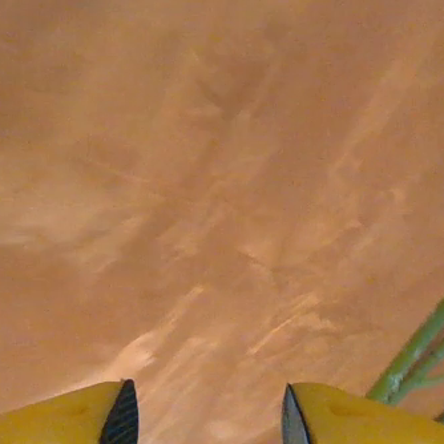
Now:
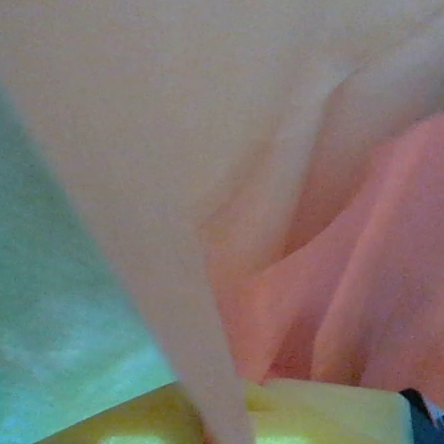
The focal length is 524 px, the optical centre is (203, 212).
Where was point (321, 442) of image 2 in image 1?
on the gripper
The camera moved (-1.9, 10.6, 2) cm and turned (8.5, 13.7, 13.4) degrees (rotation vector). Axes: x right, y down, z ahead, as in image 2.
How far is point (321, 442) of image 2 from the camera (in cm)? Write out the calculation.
Match in image 1: it moves with the camera, so can't triangulate
Depth by eye: about 7.0 cm
